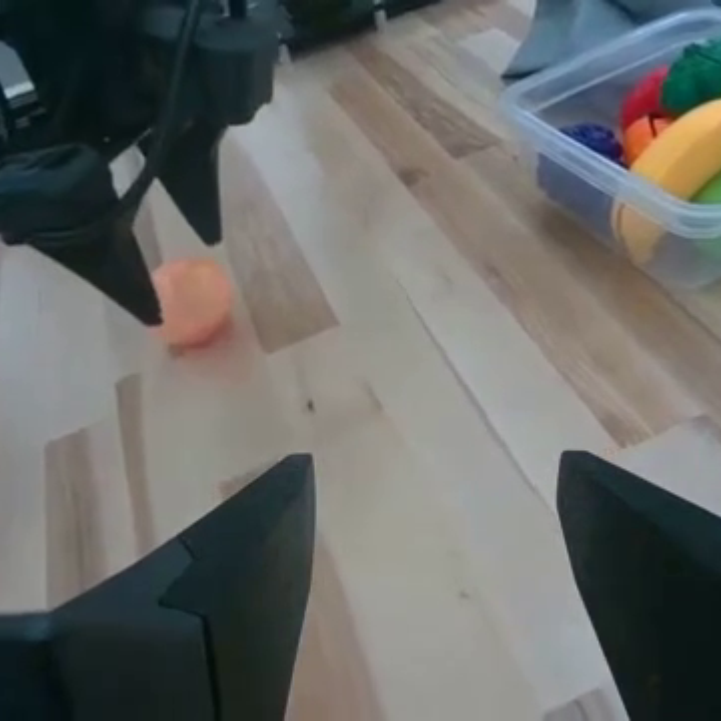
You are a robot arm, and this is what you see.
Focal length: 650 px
<question>Relative to my gripper, is the banana near (x=715, y=133) on the left or the right?</question>
<answer>That's right.</answer>
<question>From the gripper's perspective, how far above or below its aim is the green pepper? I need it in centimetres. Round it.</question>
<answer>That's 8cm up, gripper frame.</answer>
<question>Figure out whether the green pepper lies left or right of the hand.</question>
<answer>Should be right.</answer>
